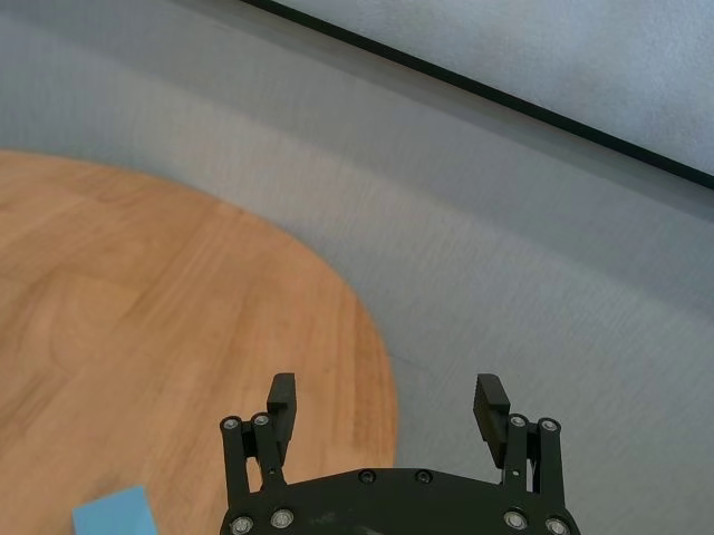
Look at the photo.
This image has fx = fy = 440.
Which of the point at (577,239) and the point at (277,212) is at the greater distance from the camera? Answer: point at (277,212)
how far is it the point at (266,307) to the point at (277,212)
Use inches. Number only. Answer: 7.6
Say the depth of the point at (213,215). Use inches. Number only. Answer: 21.5
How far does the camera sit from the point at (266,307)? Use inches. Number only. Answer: 16.6
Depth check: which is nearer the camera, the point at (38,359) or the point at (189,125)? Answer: point at (38,359)
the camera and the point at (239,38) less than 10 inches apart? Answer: No.
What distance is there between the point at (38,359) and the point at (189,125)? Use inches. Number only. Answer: 14.5
